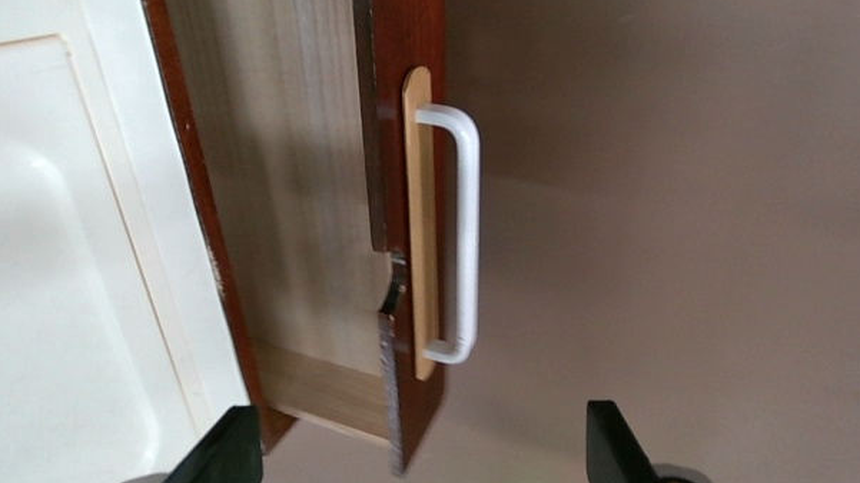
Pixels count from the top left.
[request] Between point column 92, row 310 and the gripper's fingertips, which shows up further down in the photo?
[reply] the gripper's fingertips
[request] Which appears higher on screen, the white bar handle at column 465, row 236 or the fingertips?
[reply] the white bar handle at column 465, row 236
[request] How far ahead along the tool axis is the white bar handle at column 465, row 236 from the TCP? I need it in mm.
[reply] 147mm
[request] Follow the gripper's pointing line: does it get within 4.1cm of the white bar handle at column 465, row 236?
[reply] yes
